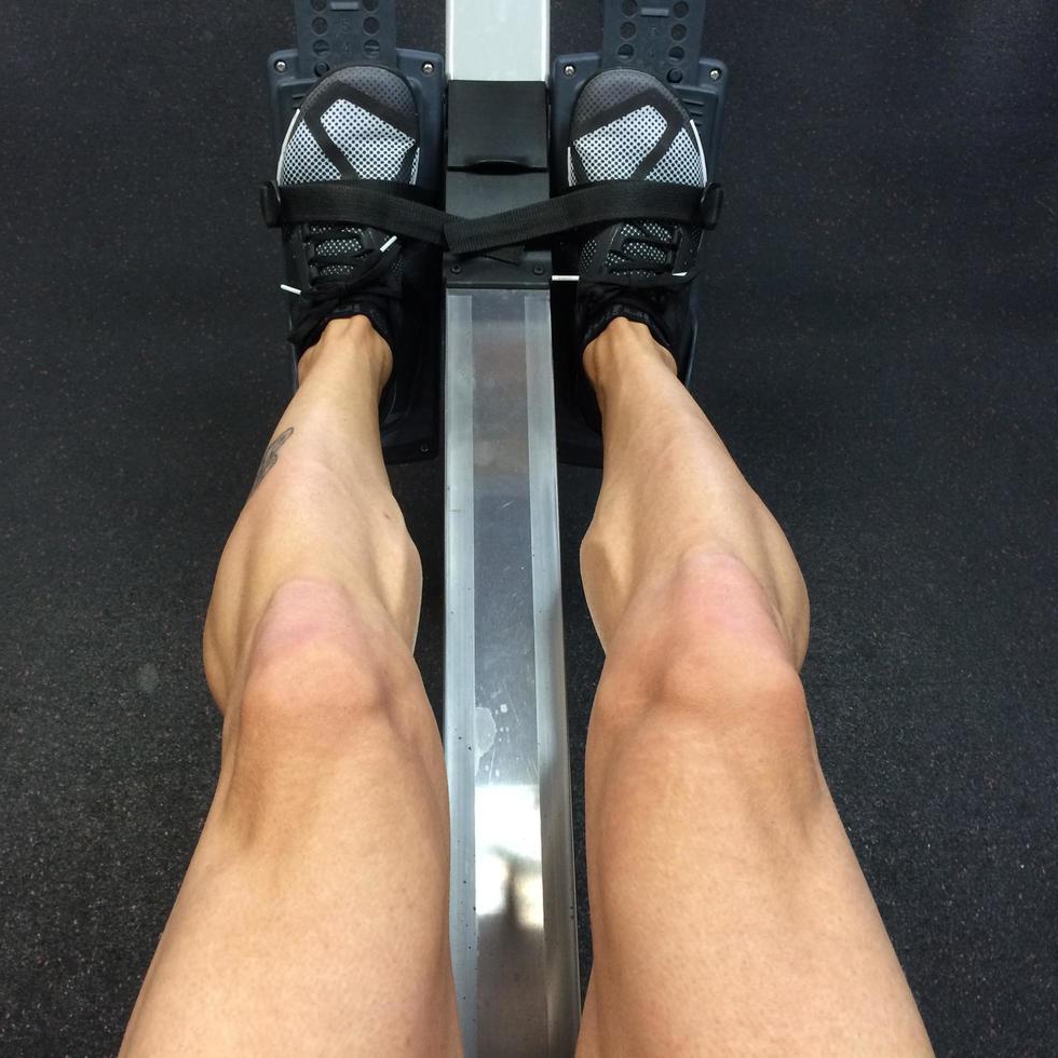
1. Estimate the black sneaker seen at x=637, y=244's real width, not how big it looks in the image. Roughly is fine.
85 mm
